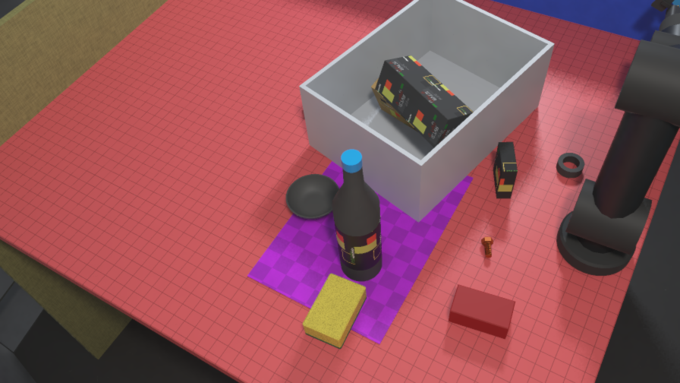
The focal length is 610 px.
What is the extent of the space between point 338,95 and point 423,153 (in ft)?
0.693

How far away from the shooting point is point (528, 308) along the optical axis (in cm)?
103.6

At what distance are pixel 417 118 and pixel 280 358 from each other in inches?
19.57

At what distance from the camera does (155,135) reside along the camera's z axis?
1347 mm

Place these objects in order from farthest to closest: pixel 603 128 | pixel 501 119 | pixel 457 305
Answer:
pixel 603 128, pixel 501 119, pixel 457 305

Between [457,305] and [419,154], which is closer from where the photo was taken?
[457,305]

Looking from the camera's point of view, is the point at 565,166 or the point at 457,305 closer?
the point at 457,305

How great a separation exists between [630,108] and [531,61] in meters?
0.338

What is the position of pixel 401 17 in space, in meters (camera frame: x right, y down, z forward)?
(0.130, -0.365, 1.273)

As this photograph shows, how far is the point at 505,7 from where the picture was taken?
1519 millimetres

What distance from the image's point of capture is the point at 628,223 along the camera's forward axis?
96.7 centimetres

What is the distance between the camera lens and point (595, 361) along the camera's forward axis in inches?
38.30

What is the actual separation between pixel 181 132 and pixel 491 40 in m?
0.698

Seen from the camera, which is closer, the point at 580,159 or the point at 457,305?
the point at 457,305

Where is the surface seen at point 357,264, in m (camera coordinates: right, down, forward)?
(0.029, 0.126, 1.041)

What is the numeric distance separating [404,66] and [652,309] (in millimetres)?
1311

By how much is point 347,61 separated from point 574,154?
48.7cm

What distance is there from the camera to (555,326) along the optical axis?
3.322 ft

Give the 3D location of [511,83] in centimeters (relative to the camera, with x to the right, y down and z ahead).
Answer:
(31.5, -19.8, 111.9)

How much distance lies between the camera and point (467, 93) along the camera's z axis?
4.408 feet

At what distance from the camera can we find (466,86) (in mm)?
1358

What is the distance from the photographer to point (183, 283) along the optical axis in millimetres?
1117

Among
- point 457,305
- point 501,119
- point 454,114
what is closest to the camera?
point 457,305
